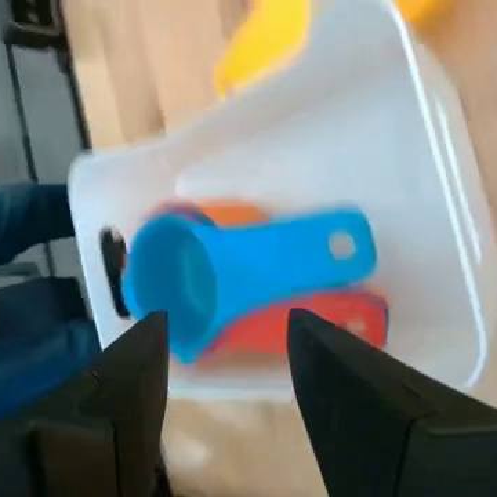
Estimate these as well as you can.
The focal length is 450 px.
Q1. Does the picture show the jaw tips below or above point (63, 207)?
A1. Below

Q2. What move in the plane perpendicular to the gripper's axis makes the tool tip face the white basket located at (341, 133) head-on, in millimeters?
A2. Right: 65 millimetres and up: 34 millimetres

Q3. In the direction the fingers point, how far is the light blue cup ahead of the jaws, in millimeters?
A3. About 97 millimetres

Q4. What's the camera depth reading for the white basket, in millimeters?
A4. About 213 millimetres

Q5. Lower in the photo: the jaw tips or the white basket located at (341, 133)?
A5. The jaw tips

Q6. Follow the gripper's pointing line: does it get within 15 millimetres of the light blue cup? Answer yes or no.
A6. No

